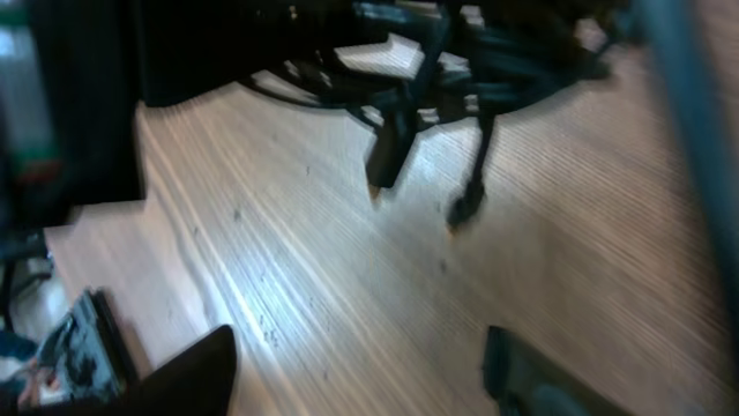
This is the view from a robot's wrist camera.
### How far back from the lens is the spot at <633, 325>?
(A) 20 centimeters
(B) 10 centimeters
A

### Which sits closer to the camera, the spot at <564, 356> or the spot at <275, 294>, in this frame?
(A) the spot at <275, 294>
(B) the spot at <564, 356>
B

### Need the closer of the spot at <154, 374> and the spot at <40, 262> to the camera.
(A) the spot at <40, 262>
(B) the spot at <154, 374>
B

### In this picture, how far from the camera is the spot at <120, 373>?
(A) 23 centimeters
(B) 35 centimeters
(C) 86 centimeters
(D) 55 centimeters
B

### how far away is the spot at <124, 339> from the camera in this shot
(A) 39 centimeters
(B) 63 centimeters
A

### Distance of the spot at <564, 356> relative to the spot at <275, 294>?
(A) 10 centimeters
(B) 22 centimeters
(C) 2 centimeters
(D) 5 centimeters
B

